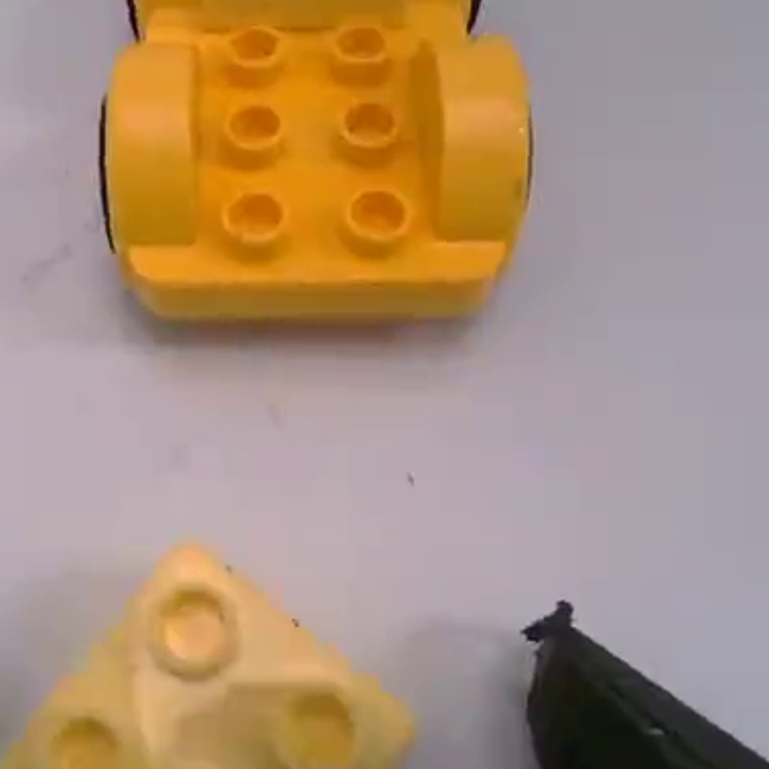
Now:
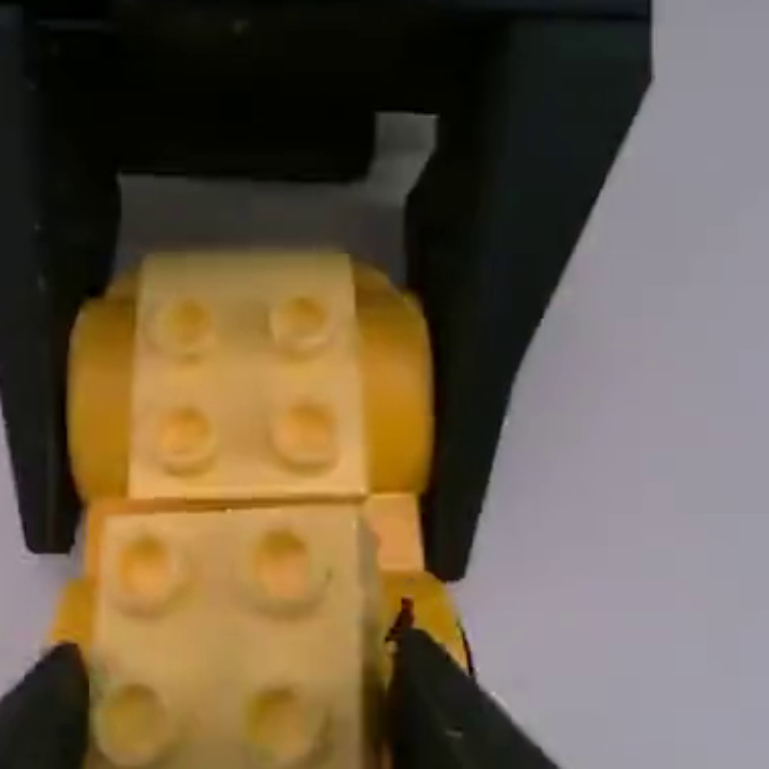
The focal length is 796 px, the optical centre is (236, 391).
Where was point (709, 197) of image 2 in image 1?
out of view
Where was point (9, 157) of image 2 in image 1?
out of view
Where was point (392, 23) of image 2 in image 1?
out of view
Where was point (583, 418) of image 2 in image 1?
[649, 2]
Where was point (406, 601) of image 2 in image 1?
moved
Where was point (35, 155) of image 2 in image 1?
out of view
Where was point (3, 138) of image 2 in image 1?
out of view
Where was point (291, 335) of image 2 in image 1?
out of view
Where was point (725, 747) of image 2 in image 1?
out of view
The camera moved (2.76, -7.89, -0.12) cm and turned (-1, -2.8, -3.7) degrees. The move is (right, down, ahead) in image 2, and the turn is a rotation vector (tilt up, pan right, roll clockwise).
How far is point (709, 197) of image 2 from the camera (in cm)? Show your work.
Match in image 1: out of view, so can't triangulate
Estimated depth ~ 17.0 cm
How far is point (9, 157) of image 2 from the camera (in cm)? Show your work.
Match in image 1: out of view, so can't triangulate
Estimated depth ~ 10.5 cm
